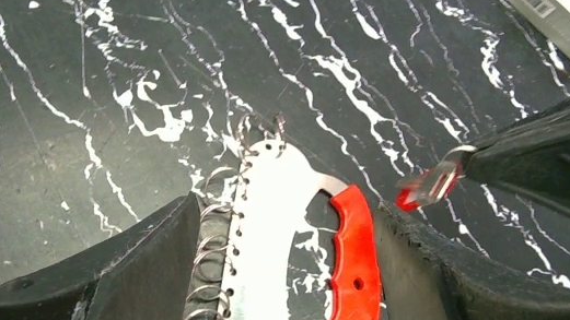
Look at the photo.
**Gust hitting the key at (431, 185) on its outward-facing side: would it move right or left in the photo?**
Left

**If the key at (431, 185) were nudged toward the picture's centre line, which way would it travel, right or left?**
Left

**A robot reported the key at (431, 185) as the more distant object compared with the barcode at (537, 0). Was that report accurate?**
No

